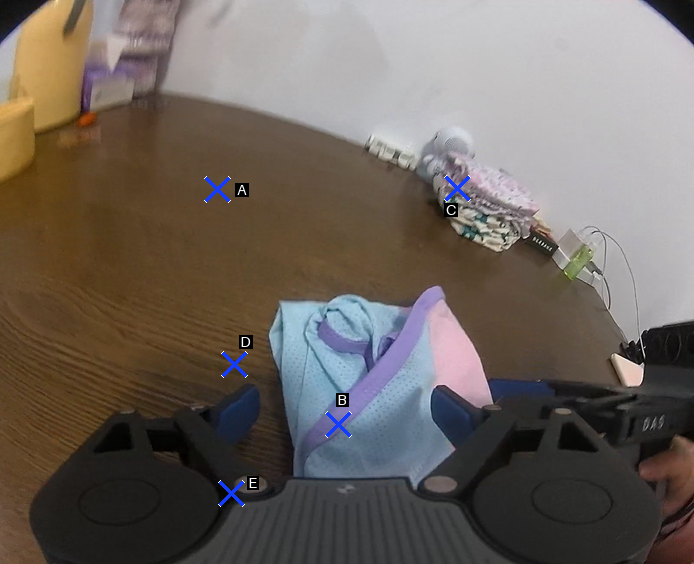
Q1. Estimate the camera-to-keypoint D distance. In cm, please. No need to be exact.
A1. 18 centimeters

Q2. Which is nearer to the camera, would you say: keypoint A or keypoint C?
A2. Keypoint A

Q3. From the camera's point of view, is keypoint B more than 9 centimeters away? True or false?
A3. True

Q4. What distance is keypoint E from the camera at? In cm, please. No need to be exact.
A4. 5 centimeters

